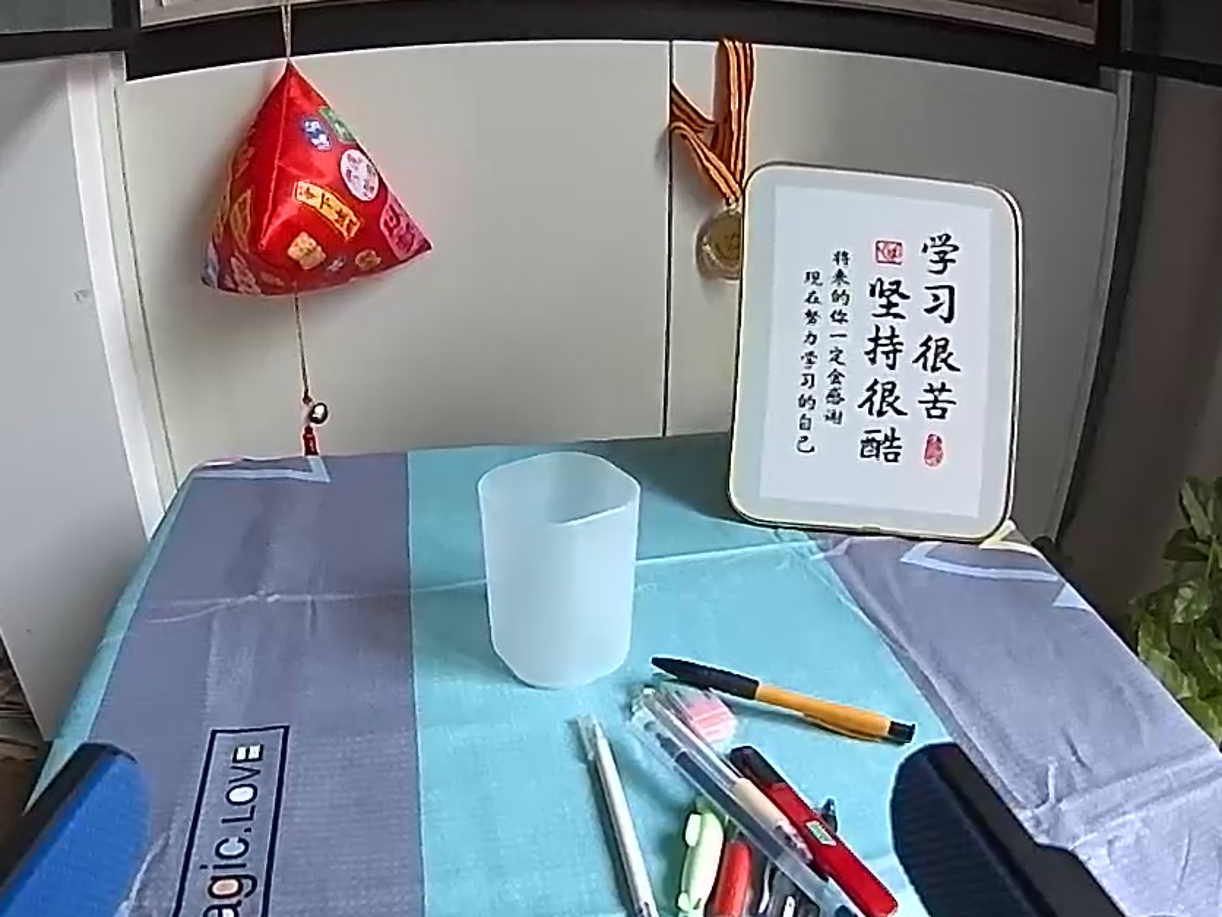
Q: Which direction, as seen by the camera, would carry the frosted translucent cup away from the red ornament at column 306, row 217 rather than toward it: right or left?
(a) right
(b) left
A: a
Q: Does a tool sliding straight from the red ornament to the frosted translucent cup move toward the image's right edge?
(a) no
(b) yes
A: b
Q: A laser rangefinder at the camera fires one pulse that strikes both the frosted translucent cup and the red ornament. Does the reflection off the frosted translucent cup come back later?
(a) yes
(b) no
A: b
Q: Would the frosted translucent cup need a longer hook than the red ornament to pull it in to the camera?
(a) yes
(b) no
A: b
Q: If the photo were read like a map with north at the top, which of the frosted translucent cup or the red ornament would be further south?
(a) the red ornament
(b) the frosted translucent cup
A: b
